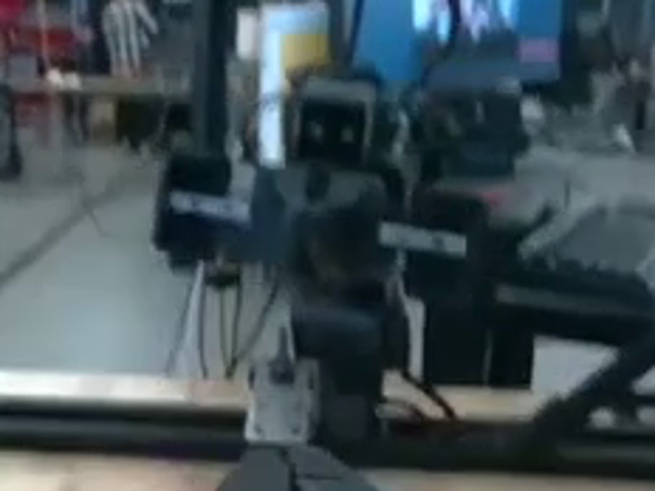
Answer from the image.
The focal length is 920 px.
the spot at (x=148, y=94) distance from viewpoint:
503.2 cm.
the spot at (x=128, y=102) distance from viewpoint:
505.7 cm.
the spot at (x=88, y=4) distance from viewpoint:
489.5 cm.
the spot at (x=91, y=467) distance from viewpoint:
70.3 cm.
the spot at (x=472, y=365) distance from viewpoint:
105.6 cm.
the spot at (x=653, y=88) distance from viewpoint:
457.1 cm.
